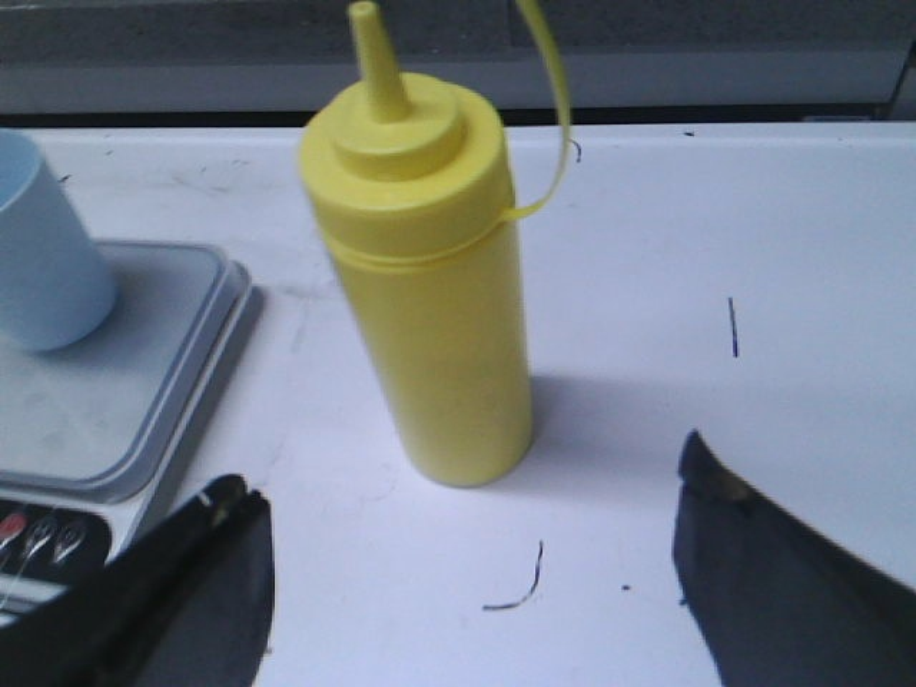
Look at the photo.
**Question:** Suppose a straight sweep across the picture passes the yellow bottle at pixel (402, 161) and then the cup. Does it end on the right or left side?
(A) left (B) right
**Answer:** (A)

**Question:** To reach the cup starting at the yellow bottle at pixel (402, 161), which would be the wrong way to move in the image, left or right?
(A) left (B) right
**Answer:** (B)

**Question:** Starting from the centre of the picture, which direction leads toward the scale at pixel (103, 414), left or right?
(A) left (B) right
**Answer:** (A)

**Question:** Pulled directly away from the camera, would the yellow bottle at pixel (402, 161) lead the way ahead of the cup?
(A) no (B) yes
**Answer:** (A)

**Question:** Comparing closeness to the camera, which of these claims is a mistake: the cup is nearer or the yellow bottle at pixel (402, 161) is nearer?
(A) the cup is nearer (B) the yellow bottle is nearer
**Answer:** (A)

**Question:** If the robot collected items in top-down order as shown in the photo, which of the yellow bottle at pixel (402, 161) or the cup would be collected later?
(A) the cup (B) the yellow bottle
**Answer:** (A)

